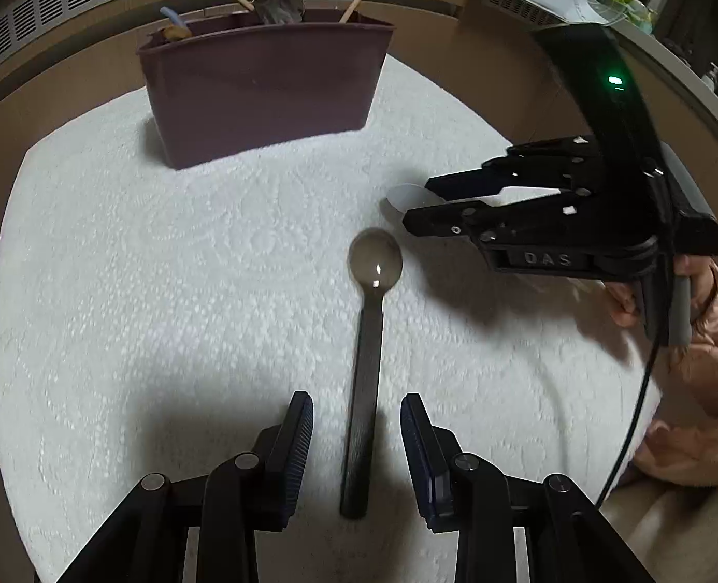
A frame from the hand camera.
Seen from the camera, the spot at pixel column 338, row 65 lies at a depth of 215 millimeters.
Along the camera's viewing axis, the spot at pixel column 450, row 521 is 60 millimeters out.
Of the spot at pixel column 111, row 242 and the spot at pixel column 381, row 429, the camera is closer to the spot at pixel column 381, row 429.
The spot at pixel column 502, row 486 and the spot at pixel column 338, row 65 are 285 millimeters apart.
